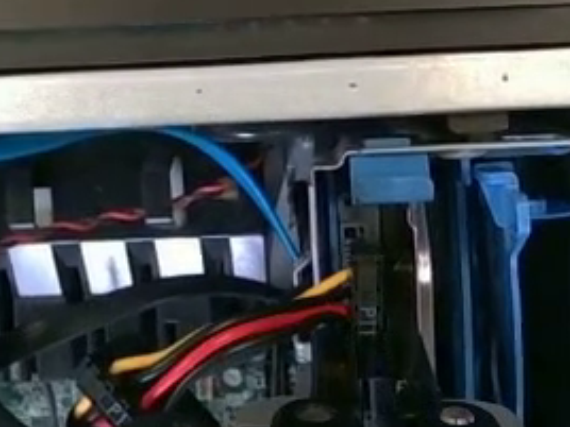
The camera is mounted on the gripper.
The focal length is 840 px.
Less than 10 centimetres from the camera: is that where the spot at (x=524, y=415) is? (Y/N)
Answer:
N
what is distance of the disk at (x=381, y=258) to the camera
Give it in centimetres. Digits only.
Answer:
17.7
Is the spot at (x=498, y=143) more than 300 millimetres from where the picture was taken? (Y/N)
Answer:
N
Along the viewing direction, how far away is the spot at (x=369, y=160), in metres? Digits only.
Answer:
0.171
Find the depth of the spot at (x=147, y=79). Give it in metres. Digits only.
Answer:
0.153
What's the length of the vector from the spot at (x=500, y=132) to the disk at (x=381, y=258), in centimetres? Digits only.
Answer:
3.6
